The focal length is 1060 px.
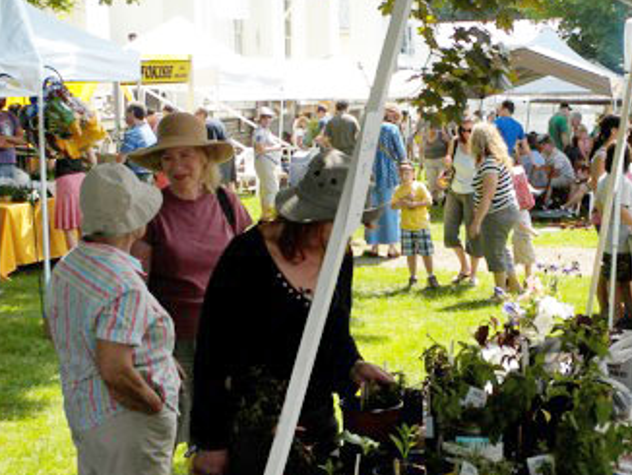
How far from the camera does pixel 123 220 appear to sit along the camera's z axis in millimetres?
3416

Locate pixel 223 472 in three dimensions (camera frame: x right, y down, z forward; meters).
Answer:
(-0.27, 0.70, 3.19)

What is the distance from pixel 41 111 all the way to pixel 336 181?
609 cm

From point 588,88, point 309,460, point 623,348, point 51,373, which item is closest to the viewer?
point 309,460

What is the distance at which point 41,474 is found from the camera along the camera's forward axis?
579 cm

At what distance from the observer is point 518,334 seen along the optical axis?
3500 mm

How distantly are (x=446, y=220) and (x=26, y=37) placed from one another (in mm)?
4974

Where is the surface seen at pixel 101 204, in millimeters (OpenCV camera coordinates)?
(-681, -105, 3399)

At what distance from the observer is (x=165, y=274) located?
4.44 meters

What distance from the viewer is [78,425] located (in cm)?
349

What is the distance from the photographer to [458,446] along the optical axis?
9.27ft

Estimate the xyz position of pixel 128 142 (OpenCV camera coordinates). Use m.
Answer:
(-2.41, -1.23, 13.75)

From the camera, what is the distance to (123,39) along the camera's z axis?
96.3 ft

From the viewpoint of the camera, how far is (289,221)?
10.7ft

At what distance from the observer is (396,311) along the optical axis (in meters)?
9.73

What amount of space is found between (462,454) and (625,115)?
305cm

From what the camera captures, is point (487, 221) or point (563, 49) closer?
point (487, 221)

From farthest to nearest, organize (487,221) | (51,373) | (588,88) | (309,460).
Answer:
(588,88) > (487,221) > (51,373) > (309,460)

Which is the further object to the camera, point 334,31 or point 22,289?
point 334,31

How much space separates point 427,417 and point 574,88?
1750 centimetres

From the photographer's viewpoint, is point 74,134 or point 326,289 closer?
point 326,289

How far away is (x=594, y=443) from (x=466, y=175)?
799cm

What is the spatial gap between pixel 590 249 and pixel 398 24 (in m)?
11.9
